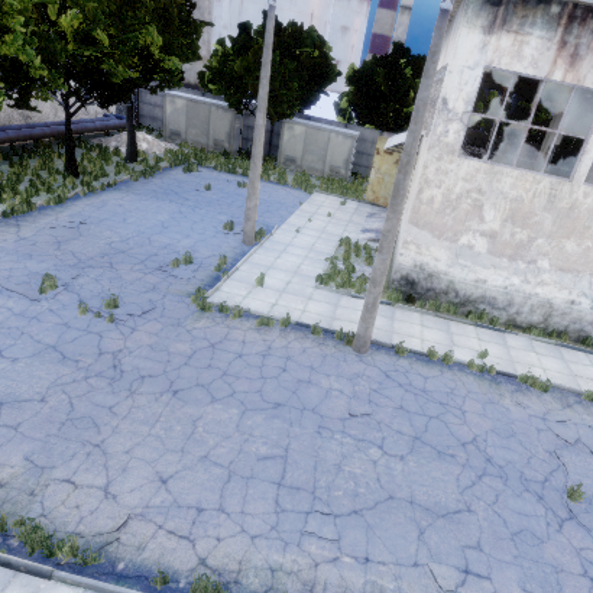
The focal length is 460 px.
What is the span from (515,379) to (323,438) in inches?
273

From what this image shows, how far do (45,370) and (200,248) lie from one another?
9048 millimetres

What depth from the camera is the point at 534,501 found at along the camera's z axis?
29.7ft

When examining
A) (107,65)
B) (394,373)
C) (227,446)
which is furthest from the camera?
(107,65)

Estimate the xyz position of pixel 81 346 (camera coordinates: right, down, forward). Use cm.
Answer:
(-524, 127, 1189)

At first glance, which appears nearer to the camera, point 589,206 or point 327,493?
point 327,493

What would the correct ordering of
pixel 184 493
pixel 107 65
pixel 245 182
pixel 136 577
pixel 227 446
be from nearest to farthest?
pixel 136 577, pixel 184 493, pixel 227 446, pixel 107 65, pixel 245 182

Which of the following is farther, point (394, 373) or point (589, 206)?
point (589, 206)

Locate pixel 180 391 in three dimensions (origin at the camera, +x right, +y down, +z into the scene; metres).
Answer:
(-2.64, 2.21, 10.81)

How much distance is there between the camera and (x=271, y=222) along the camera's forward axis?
2355 cm

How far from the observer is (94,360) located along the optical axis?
11428 millimetres

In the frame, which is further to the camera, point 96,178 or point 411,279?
point 96,178

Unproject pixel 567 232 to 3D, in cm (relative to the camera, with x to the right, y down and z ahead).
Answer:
(914, -215, 1498)

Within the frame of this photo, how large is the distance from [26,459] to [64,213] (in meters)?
13.9

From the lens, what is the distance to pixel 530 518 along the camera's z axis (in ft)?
28.3

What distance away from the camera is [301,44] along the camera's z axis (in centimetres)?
3751

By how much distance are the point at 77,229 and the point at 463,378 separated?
15172 millimetres

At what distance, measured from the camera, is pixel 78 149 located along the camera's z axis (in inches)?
1196

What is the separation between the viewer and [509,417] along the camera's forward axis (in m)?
11.6

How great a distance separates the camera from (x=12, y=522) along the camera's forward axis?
7.42 metres

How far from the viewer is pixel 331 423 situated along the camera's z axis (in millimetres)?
10487

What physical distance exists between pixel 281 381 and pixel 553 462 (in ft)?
22.4

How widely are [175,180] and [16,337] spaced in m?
17.6
